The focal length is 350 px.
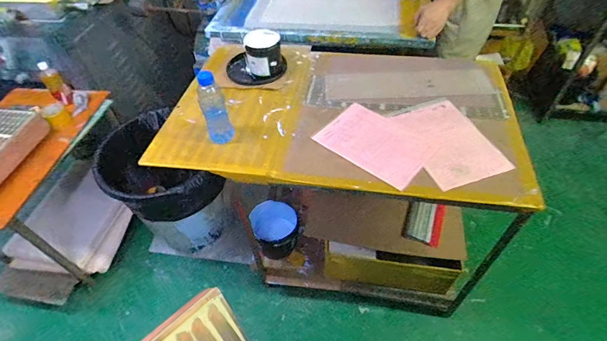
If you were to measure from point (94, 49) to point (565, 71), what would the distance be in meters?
2.79

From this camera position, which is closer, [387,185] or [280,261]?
[387,185]

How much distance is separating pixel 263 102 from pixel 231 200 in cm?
62.4

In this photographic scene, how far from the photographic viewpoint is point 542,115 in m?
2.40

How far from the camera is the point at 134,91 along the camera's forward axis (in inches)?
74.70

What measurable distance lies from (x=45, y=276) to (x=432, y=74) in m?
1.86

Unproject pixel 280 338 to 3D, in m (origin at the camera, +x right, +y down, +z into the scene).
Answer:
(-0.100, 0.719, 1.484)

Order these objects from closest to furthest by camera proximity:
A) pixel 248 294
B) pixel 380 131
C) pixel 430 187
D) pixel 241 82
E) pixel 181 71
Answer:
1. pixel 430 187
2. pixel 380 131
3. pixel 241 82
4. pixel 248 294
5. pixel 181 71

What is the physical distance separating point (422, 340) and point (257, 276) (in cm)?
73.0

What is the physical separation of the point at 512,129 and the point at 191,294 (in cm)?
144.3

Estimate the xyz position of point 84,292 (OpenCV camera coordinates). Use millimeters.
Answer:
(-974, 541, 1544)

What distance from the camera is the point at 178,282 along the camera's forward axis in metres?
1.66

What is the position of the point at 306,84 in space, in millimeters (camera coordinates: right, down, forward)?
(9, -290, 1173)

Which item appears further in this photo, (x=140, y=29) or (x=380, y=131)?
(x=140, y=29)

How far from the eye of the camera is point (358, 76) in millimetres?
1252

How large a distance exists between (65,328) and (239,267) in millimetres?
788

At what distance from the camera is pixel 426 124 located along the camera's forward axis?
3.499 ft

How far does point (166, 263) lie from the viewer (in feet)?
5.52

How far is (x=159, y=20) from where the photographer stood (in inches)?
82.02

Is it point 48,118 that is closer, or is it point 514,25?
point 48,118

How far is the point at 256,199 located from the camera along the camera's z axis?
5.191 ft

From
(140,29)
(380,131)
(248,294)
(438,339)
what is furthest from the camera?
(140,29)

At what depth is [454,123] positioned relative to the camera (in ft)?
3.44
